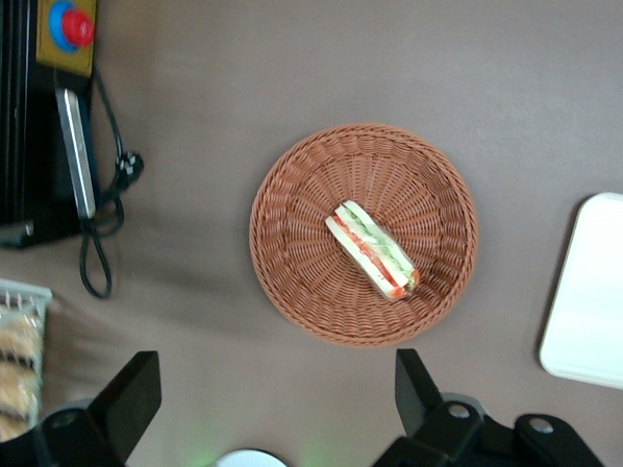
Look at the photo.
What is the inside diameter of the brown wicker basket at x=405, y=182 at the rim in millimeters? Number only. 273
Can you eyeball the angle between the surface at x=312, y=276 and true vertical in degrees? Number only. 87
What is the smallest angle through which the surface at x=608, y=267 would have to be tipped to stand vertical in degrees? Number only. 89
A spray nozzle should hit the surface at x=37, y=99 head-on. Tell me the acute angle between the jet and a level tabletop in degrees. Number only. 2
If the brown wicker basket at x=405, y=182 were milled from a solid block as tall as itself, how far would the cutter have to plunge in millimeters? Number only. 43
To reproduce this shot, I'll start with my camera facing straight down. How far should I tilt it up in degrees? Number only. 13
